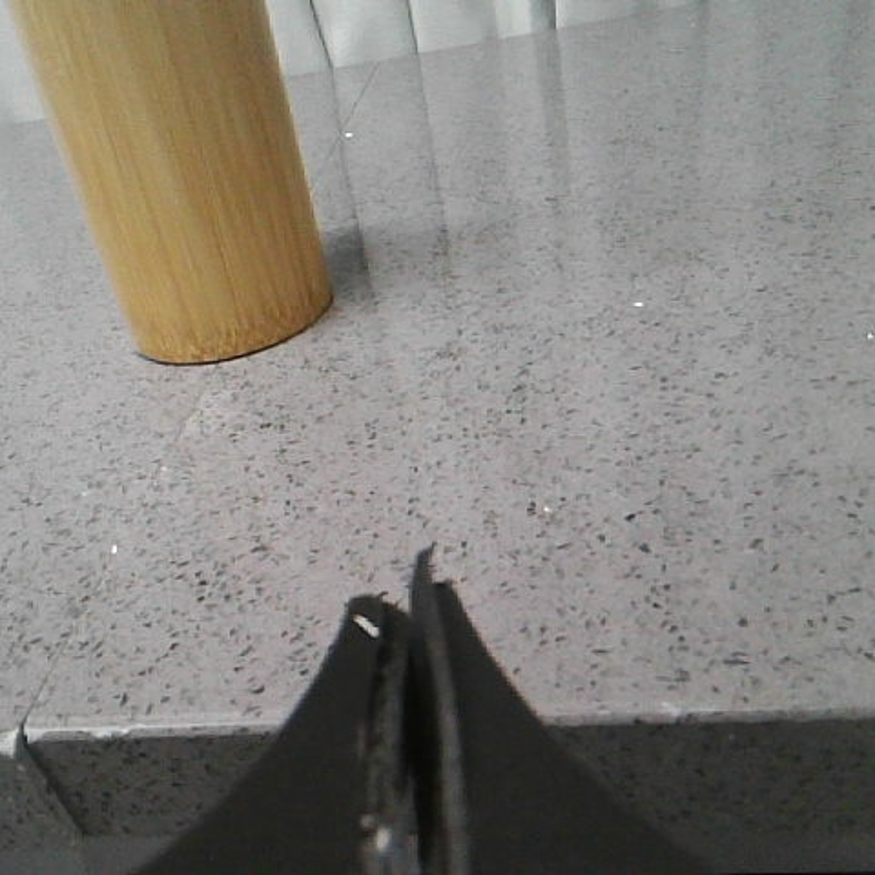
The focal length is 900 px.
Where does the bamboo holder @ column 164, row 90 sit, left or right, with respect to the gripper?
left

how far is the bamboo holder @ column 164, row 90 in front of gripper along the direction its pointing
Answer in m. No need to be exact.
0.19

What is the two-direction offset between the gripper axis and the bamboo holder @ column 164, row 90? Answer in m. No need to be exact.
0.07 left; 0.07 up

